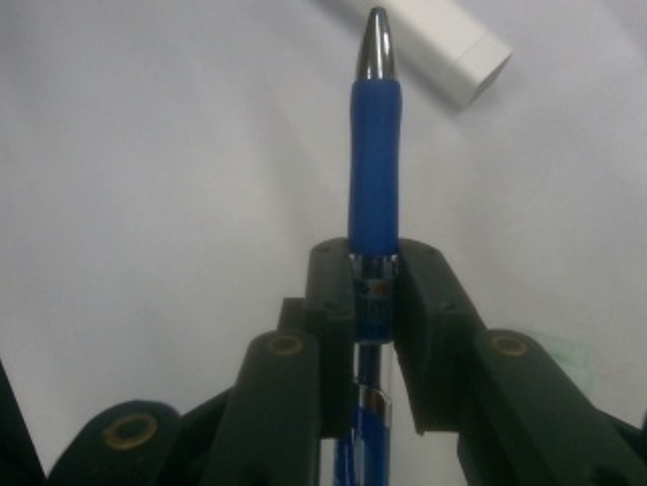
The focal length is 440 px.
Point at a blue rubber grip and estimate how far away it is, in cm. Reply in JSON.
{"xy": [377, 96], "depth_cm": 8.5}
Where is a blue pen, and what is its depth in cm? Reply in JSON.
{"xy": [360, 466], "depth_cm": 8.8}
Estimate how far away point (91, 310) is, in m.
0.16
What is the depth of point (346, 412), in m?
0.07
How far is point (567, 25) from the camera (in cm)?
17.3
